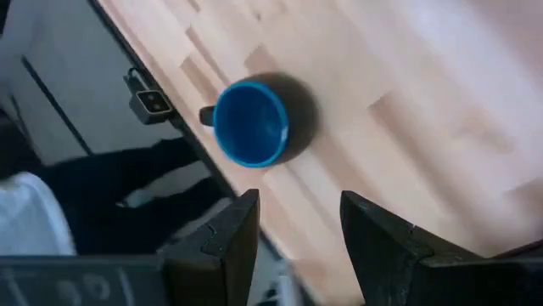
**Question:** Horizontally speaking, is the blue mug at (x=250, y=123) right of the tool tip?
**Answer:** no

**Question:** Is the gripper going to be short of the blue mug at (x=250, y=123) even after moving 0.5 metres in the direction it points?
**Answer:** no

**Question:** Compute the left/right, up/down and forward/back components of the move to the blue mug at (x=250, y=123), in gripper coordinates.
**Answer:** 0.042 metres left, then 0.030 metres down, then 0.239 metres forward

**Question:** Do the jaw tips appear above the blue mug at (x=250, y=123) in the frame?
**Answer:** no

